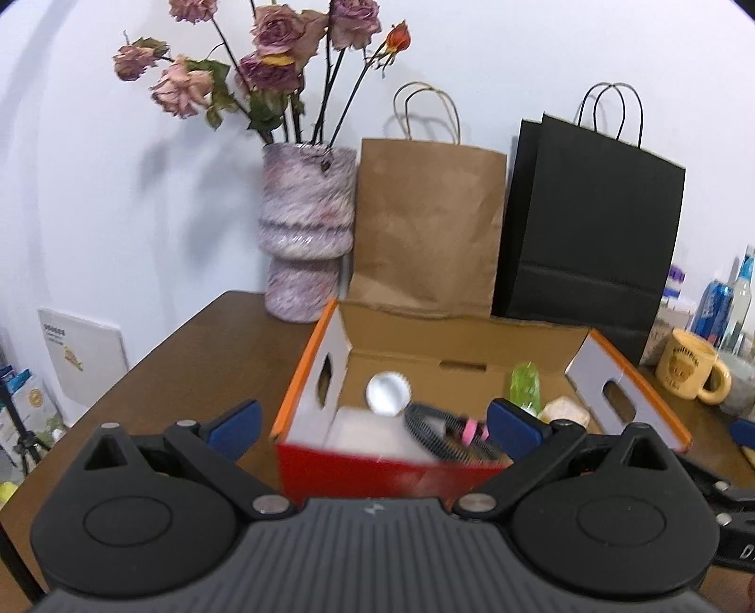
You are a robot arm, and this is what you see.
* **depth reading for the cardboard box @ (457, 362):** 421 mm
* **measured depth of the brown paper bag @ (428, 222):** 461 mm
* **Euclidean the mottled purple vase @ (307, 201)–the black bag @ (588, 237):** 364 mm
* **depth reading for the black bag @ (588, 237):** 395 mm
